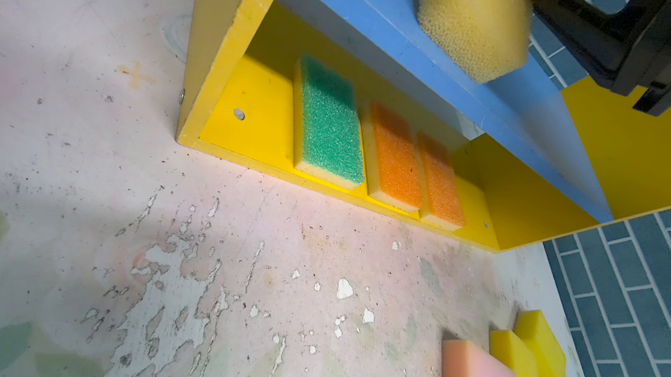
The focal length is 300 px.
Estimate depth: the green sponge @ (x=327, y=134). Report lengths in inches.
10.7 inches
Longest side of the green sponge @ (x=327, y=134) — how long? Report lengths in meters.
0.114 meters
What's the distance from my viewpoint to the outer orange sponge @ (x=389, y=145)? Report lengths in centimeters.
32.8 centimeters
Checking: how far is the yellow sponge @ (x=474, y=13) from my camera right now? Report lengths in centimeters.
15.3 centimeters
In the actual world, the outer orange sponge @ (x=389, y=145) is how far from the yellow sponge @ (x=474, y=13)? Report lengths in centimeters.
17.6 centimeters
